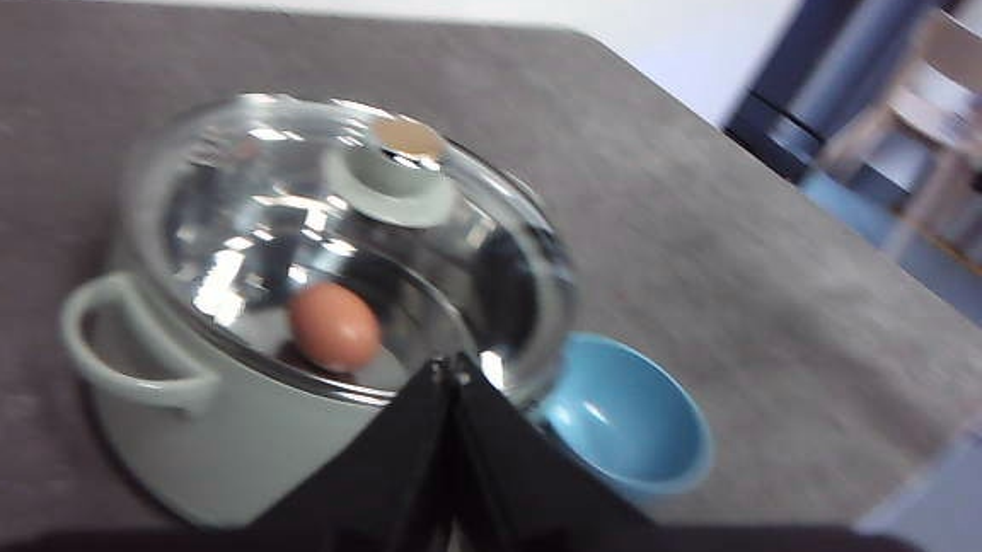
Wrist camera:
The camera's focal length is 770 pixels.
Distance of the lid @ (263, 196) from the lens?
46 centimeters
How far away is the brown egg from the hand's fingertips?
29 centimeters
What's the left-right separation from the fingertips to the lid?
11 centimeters to the left
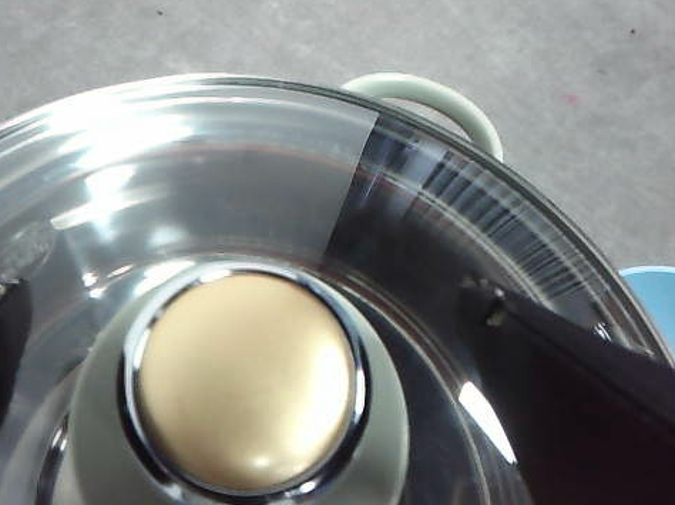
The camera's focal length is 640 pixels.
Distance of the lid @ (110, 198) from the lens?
22 centimeters
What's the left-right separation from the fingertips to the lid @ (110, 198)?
5 centimeters to the left
